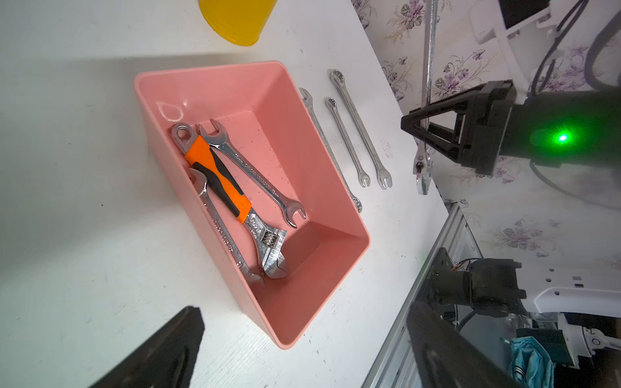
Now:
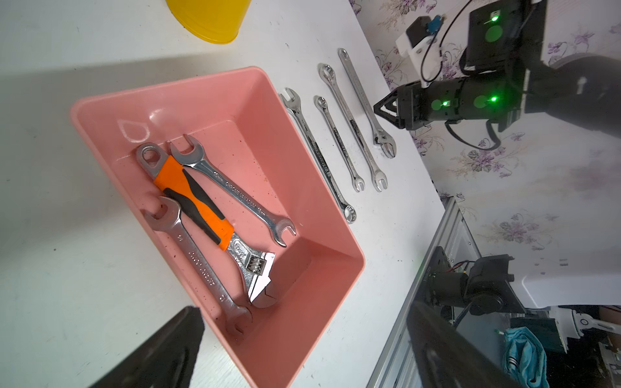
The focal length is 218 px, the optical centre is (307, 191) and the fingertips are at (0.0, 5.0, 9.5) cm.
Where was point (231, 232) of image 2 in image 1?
[248, 207]
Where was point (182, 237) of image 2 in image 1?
[207, 205]
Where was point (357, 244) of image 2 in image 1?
[365, 228]
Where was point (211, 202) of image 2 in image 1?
[233, 179]
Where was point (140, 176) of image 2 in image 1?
[174, 150]
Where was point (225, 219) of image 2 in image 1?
[244, 195]
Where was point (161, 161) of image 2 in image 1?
[192, 139]
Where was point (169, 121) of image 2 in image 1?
[199, 106]
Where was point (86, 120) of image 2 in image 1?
[144, 91]
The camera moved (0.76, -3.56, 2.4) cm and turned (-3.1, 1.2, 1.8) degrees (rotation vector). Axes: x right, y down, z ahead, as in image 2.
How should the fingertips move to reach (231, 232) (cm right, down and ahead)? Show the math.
Match in image 1: (248, 207)
Lens distortion: small
With the camera's turn undone = (248, 207) rotated by (3.1, -1.2, -1.8) degrees = (244, 197)
Parallax in y = 197 − 232 = -35 px
Pixels from centre = 197 − 191 = 6 px
Depth = (focal length × move down − pixels from centre × move ahead) ÷ parallax = (218 × (-3.56) − 6 × 2.4) ÷ (-35) = (-776.08 − 14.4) ÷ (-35) = -790.48 ÷ (-35) = 22.6 cm
Right of the camera ≈ -7.9 cm
Down from the camera ≈ 4.0 cm
Offset = (right, down, depth) − fingertips = (-7.9, 4.0, 22.6) − (0.0, 5.0, 9.5) = (-7.9, -1.0, 13.1) cm
Is that point where the fingertips would close? no
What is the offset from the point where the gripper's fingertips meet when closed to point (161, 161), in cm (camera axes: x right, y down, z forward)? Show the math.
Match in image 1: (192, 139)
Lens distortion: small
With the camera's turn undone = (192, 139) rotated by (3.1, -1.2, -1.8) degrees = (183, 130)
Parallax in y = 130 − 161 = -31 px
Pixels from centre = 130 − 191 = -61 px
Depth = (focal length × move down − pixels from centre × move ahead) ÷ parallax = (218 × (-3.56) − (-61) × 2.4) ÷ (-31) = (-776.08 − (-146.4)) ÷ (-31) = -629.68 ÷ (-31) = 20.3 cm
Right of the camera = (x − centre x) × depth ÷ focal length = (161 − 307) × 20.3 ÷ 218 = -13.6 cm
Down from the camera = (y − centre y) × depth ÷ focal length = (161 − 191) × 20.3 ÷ 218 = -2.8 cm
Offset = (right, down, depth) − fingertips = (-13.6, -2.8, 20.3) − (0.0, 5.0, 9.5) = (-13.6, -7.8, 10.8) cm
Is that point where the fingertips would close? no
